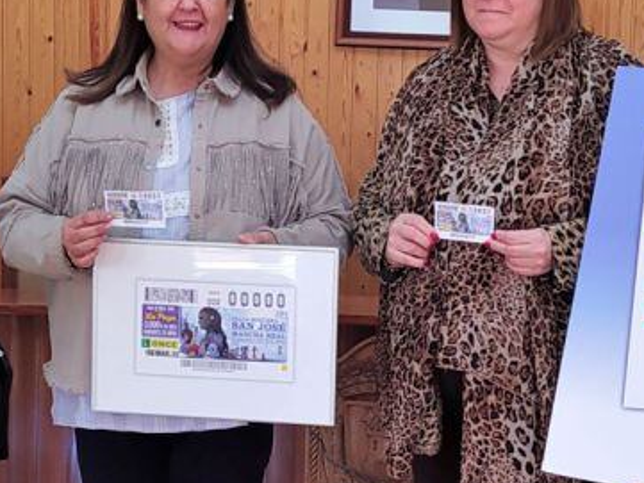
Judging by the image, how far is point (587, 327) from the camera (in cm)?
175

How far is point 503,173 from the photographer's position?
6.13ft

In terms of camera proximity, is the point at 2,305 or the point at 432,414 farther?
the point at 2,305

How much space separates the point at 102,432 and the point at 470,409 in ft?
2.00

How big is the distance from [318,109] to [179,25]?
2530 mm

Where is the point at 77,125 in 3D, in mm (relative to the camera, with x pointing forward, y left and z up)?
(2094, 396, 188)

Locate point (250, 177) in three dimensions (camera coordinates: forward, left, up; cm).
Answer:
(207, 11, 10)

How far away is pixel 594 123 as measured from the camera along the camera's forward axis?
1862 mm

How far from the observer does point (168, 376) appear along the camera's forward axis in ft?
6.56

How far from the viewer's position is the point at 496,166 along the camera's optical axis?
188 cm

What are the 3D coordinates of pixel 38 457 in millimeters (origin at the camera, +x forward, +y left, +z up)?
(3560, 782, -596)

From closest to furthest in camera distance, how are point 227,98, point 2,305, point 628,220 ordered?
point 628,220, point 227,98, point 2,305

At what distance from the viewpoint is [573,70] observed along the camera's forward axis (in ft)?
6.16

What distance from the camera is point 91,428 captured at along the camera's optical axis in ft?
6.84

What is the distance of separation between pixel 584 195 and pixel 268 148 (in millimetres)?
522

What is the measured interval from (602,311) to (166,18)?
81cm

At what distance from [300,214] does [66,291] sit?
406 mm

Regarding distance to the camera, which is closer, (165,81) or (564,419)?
(564,419)

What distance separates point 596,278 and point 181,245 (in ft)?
2.10

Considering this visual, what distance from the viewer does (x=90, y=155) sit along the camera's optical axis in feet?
6.83

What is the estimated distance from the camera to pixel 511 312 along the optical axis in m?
1.86

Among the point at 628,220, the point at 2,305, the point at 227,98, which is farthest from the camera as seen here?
the point at 2,305
